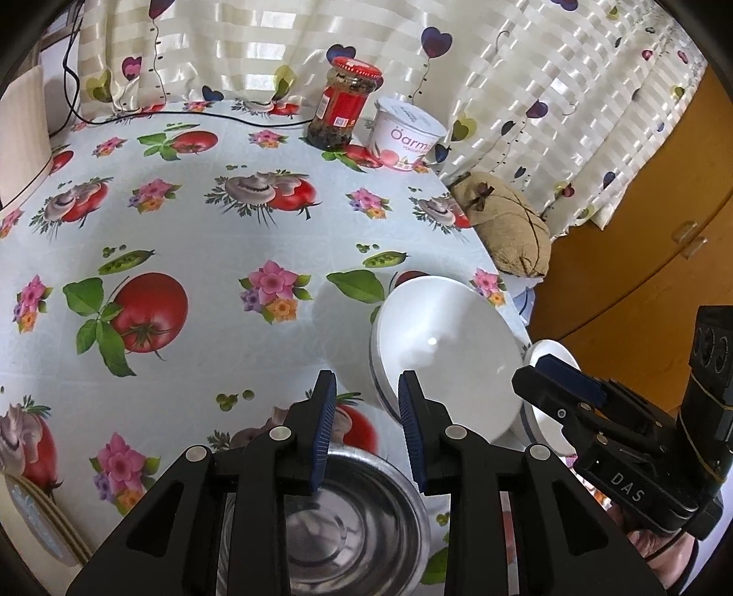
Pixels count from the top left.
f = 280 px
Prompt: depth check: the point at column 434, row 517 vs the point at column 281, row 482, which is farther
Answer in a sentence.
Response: The point at column 434, row 517 is deeper.

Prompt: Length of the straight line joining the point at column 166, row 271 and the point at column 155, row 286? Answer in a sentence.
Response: It comes to 1.6 cm.

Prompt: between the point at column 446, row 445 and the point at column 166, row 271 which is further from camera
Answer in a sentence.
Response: The point at column 166, row 271 is deeper.

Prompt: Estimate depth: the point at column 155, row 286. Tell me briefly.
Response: Depth: 17.4 cm.

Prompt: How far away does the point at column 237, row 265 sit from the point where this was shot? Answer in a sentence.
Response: That's 21.2 cm.

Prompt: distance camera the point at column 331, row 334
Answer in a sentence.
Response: I'd say 21.4 cm.

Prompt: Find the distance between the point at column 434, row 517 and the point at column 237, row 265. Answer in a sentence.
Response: The distance is about 25.3 cm.

